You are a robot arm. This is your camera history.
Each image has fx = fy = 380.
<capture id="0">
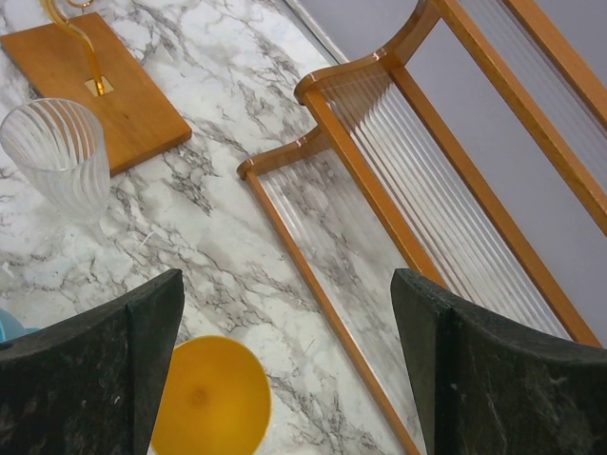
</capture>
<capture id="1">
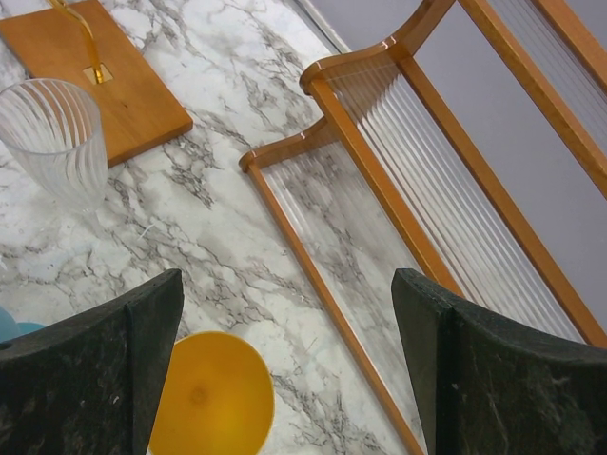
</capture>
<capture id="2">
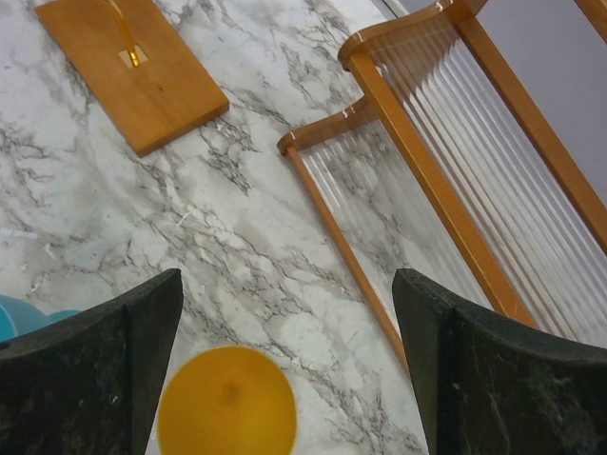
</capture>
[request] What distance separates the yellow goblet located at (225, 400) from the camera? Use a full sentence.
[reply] From where the picture was taken, the yellow goblet located at (225, 400) is about 31.4 centimetres away.
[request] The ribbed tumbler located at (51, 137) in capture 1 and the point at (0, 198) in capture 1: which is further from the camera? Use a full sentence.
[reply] Of the ribbed tumbler located at (51, 137) in capture 1 and the point at (0, 198) in capture 1, the more distant from the viewpoint is the point at (0, 198) in capture 1.
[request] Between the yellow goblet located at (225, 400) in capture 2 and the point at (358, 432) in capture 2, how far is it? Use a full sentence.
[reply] A straight line from the point at (358, 432) in capture 2 to the yellow goblet located at (225, 400) in capture 2 would be 15.4 centimetres long.
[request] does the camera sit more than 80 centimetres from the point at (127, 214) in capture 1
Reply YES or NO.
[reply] NO
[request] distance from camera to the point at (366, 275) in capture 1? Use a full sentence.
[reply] Measured from the camera, the point at (366, 275) in capture 1 is 48.2 centimetres away.
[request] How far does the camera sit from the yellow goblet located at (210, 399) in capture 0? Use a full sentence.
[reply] The yellow goblet located at (210, 399) in capture 0 is at a depth of 32.9 centimetres.
